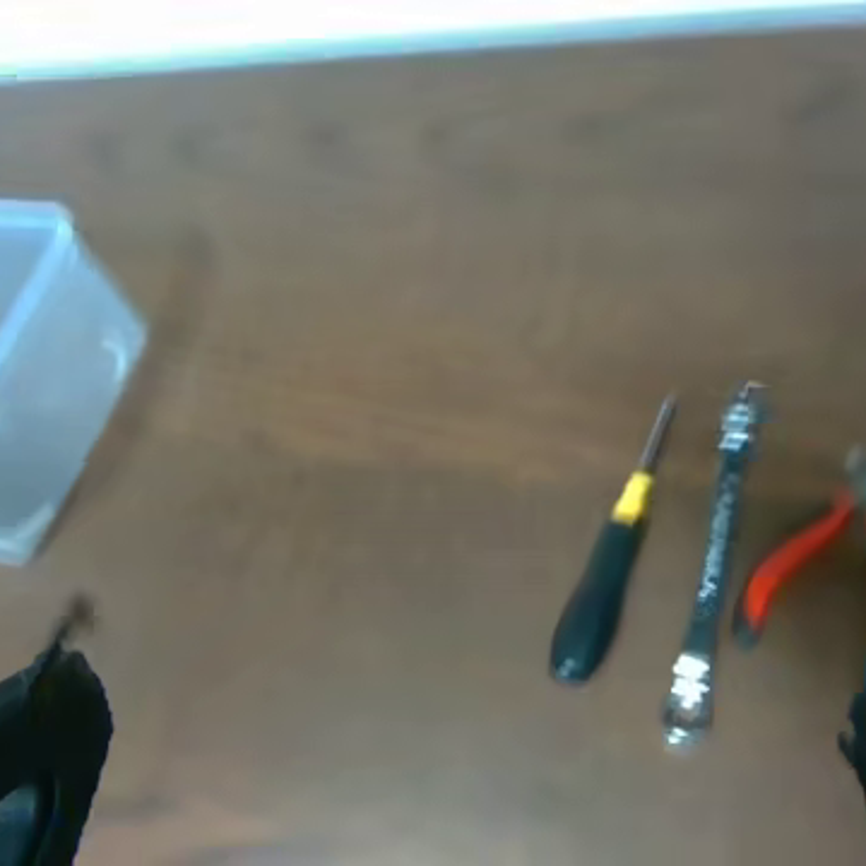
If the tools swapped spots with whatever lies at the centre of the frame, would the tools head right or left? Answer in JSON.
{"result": "left"}

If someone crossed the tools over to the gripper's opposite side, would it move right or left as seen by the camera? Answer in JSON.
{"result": "left"}

